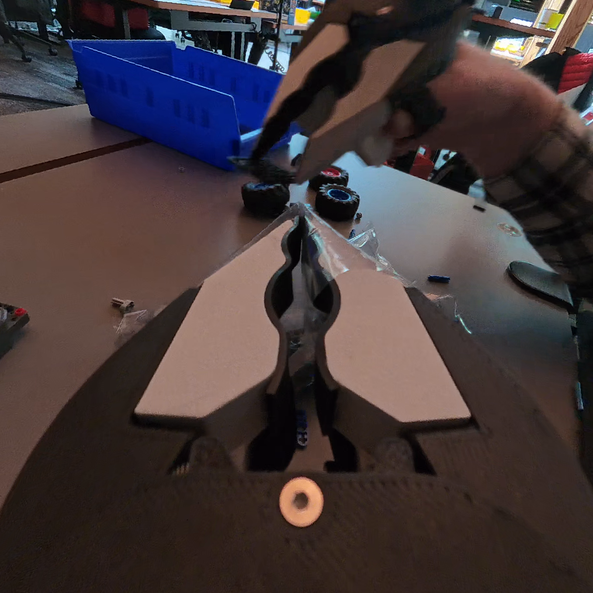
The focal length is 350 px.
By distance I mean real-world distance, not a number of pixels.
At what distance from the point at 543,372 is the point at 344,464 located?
8.12 inches

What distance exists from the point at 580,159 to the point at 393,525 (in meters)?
0.305

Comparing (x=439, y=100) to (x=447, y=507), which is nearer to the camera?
(x=447, y=507)

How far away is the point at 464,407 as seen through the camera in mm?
68

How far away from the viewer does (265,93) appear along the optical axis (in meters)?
0.573

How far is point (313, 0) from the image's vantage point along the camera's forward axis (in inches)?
156.76

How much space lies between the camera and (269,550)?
0.049m

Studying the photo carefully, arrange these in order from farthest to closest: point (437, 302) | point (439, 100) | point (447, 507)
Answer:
point (437, 302) → point (439, 100) → point (447, 507)

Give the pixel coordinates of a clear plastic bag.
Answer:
(343, 256)

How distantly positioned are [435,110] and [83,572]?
239 millimetres

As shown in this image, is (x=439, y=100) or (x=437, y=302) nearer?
(x=439, y=100)

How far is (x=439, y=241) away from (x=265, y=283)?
0.402 m

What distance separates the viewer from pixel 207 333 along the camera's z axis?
0.273 feet

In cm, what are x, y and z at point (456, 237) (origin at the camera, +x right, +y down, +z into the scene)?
(21.5, -8.2, 45.9)

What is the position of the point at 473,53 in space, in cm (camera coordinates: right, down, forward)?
(11.6, -16.0, 21.0)

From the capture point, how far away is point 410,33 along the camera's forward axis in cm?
18.1

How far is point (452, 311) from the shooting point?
1.132 feet

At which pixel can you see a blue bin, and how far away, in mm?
[166,92], 433 mm

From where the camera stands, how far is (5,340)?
230mm

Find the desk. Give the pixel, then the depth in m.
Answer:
(66, 224), 0.336 m
